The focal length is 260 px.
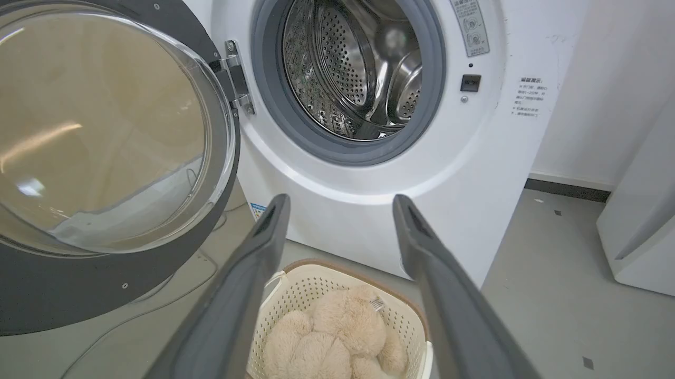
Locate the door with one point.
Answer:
(64,294)

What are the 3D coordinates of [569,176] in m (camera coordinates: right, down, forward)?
(0.722, -0.033, 0.779)

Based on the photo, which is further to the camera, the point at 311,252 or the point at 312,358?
the point at 311,252

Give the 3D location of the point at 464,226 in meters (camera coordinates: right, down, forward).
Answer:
(0.227, 0.070, 0.456)

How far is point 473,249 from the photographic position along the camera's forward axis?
47.7 centimetres

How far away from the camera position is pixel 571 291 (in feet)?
1.899

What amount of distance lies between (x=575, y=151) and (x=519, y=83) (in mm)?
645

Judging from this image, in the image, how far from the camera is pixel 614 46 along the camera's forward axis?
0.569 m

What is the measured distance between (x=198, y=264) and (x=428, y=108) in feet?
2.464

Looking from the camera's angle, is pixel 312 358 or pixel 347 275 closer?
pixel 312 358

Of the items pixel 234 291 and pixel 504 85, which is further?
pixel 504 85

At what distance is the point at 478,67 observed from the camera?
12.81 inches

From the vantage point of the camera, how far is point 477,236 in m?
0.455

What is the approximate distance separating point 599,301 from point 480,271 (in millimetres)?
325

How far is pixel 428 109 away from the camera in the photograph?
38.2 centimetres

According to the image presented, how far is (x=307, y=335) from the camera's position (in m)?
0.456

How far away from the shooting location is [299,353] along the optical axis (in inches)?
16.80

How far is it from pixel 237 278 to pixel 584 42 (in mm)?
889
